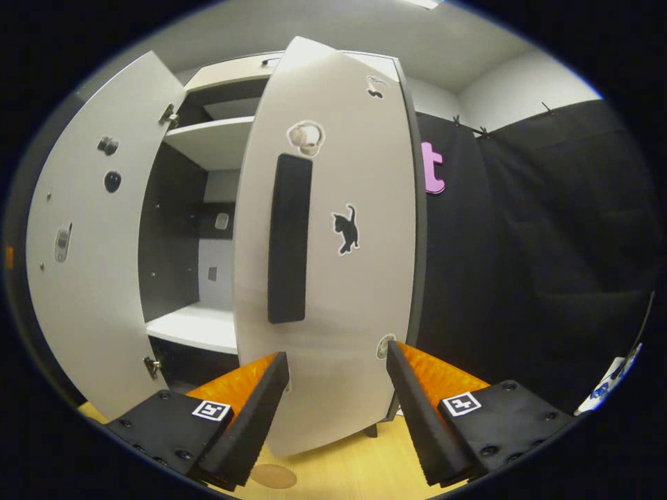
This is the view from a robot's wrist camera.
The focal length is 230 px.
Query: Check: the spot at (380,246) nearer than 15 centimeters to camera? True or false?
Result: False
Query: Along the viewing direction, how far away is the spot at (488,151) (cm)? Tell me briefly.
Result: The camera is separated from the spot at (488,151) by 92.9 centimeters.
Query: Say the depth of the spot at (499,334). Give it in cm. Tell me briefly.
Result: From the viewpoint of this photo, the spot at (499,334) is 81.7 centimeters away.
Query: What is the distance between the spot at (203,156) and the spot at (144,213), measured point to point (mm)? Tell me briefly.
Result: The straight-line distance between the spot at (203,156) and the spot at (144,213) is 259 millimeters.
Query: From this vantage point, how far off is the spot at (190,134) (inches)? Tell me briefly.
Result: The spot at (190,134) has a depth from the camera of 13.3 inches.
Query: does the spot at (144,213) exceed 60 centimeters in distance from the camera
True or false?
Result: False
